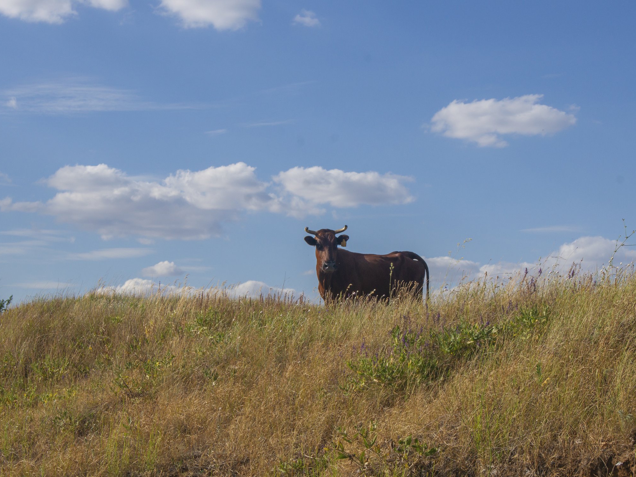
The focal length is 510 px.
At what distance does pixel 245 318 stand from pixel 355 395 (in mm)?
4819

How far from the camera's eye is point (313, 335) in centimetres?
793

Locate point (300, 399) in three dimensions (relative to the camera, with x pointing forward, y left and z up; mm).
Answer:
(5518, 192, -1741)

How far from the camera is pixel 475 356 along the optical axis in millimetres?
5606

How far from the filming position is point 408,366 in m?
5.50

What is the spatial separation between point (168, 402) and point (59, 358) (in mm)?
3900

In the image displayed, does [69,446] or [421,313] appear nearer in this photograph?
[69,446]

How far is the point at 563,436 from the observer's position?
13.7 feet

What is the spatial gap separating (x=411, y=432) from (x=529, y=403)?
107cm

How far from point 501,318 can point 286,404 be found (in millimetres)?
3007

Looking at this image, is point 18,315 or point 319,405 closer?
point 319,405

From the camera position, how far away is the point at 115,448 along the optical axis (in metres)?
5.26

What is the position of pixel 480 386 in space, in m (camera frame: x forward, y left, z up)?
(4.83, -1.54, -1.41)

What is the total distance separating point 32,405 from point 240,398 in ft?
11.6

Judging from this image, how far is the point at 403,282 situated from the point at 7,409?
8153 mm

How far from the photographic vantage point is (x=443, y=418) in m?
4.61

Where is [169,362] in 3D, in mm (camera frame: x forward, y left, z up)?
(7175, 2069, -1732)

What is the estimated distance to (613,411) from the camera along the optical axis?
430cm

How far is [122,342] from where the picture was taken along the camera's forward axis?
30.2 ft

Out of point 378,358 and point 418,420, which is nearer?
point 418,420

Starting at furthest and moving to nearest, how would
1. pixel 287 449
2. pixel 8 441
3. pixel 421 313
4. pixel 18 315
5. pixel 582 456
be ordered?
pixel 18 315, pixel 421 313, pixel 8 441, pixel 287 449, pixel 582 456

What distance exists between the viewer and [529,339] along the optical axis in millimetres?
5824

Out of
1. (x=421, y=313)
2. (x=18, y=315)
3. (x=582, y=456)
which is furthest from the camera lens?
(x=18, y=315)
